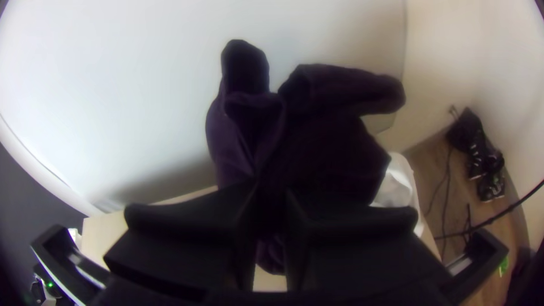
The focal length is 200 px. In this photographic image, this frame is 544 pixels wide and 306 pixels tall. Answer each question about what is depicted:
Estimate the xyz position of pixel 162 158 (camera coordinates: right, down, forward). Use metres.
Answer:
(-0.393, 0.103, 0.616)

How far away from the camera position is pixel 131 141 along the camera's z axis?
0.53 m

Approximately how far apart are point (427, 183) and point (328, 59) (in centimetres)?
113.0

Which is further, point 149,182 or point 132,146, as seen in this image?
point 149,182

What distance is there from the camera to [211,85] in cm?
46.7

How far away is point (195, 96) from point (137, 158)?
1.220 ft

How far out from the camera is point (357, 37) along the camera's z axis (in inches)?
17.43

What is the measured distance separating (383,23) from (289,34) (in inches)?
11.00

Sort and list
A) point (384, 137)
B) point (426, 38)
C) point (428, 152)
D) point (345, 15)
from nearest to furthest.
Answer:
point (345, 15)
point (426, 38)
point (384, 137)
point (428, 152)

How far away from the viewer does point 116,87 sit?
0.39 m

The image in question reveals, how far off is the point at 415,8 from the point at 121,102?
90.1cm

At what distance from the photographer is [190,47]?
1.247 ft

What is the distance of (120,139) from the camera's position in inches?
20.17

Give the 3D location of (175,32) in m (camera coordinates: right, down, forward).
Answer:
(-0.210, -0.211, 0.346)

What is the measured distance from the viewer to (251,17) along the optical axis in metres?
0.36

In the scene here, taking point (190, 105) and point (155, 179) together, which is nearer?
point (190, 105)

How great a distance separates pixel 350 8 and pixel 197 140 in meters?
0.58

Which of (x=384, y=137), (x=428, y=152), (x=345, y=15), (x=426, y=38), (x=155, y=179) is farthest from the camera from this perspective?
(x=428, y=152)

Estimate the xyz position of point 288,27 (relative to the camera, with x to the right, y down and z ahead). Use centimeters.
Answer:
(3.7, -23.2, 39.7)

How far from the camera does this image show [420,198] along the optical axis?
92.0cm

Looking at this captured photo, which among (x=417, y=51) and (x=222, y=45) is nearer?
(x=222, y=45)

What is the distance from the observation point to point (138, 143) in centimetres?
54.1

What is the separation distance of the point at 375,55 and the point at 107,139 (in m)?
0.92
